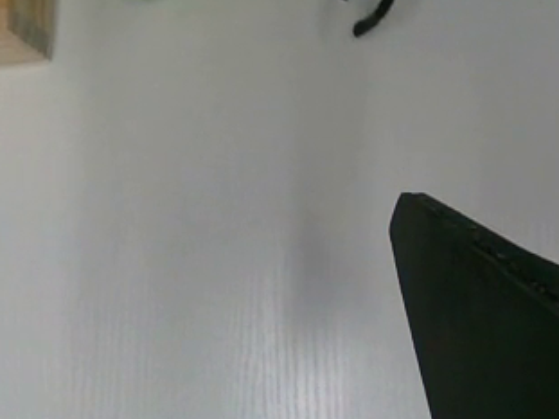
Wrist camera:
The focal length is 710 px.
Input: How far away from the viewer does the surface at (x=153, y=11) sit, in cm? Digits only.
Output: 40.9
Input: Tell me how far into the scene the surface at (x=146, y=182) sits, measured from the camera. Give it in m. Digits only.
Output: 0.398
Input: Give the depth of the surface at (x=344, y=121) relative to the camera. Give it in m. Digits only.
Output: 0.382
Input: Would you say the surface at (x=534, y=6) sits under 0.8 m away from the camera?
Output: yes
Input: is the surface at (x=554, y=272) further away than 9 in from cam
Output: no
